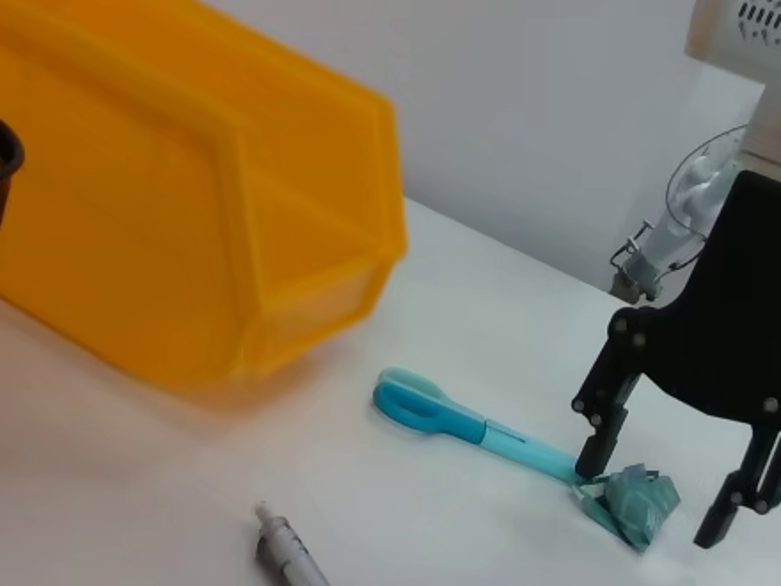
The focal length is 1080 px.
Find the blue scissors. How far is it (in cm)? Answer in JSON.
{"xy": [405, 396], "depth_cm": 48.4}
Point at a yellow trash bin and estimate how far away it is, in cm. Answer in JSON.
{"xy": [205, 215], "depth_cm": 38.2}
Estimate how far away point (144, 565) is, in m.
0.334
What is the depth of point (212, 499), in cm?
37.7
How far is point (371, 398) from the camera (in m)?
0.491
